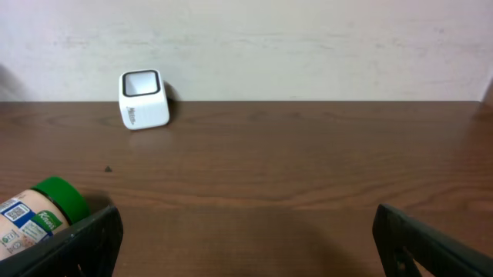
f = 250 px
[request] Moving sideways at a steady speed, the jar at (x=48, y=207) would exit the picture quickest by heading which way, right or left?
[reply] left
[request] Suppose the right side of the image were blacked out. Would the barcode at (x=19, y=211) be hidden?
[reply] no
[request] From the point of view of a person staring straight into this camera, is the barcode at (x=19, y=211) toward their left or right?
[reply] right
